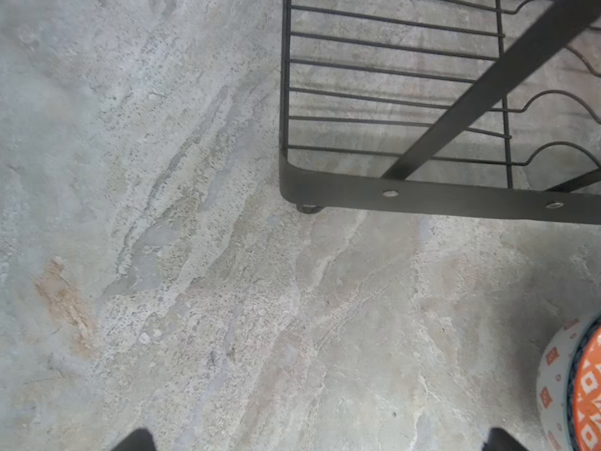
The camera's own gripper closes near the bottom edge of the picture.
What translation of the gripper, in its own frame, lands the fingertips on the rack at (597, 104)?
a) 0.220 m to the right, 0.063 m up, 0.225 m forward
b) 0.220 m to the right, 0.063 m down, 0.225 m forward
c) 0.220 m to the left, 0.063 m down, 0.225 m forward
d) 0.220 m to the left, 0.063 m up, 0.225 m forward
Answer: a
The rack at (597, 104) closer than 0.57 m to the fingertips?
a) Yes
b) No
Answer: a
